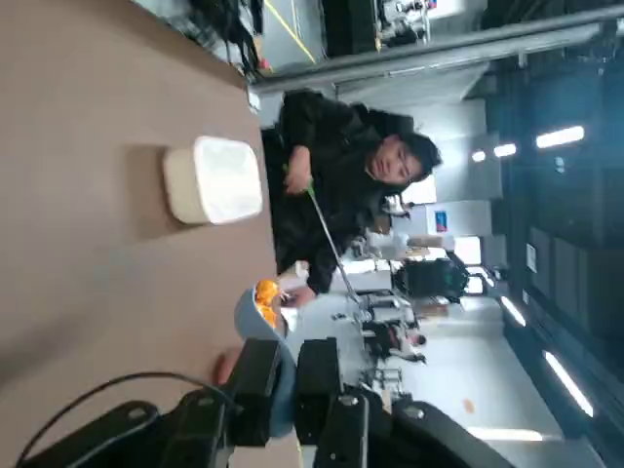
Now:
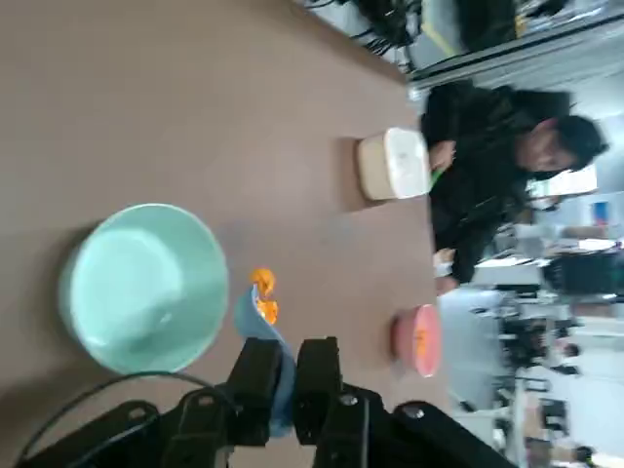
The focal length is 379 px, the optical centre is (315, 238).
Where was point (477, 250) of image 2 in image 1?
[332, 260]
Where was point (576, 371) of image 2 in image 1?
[423, 358]
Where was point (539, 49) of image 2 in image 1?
[377, 68]
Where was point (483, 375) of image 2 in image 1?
[347, 371]
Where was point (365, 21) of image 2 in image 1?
[185, 8]
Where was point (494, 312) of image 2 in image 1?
[351, 317]
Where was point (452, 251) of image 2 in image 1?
[307, 263]
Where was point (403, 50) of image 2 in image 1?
[238, 47]
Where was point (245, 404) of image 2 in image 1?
on the gripper
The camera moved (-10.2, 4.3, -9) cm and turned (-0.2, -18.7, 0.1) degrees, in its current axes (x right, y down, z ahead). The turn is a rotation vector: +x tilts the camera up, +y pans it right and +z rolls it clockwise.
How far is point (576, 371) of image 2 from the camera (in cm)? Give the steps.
In image 1: (423, 358)
Lens distortion: small
Corrected for the turn = (423, 358) rotated by (0.2, 18.7, -0.1) degrees = (577, 376)
Shift in y = 376 - 371 = 5 px, too small to triangulate
Depth ≈ 586.5 cm
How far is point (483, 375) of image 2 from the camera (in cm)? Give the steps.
In image 1: (347, 371)
Lens distortion: small
Corrected for the turn = (347, 371) rotated by (0.2, 18.7, -0.1) degrees = (480, 381)
Shift in y = 381 - 375 = 6 px, too small to triangulate
Depth ≈ 526.7 cm
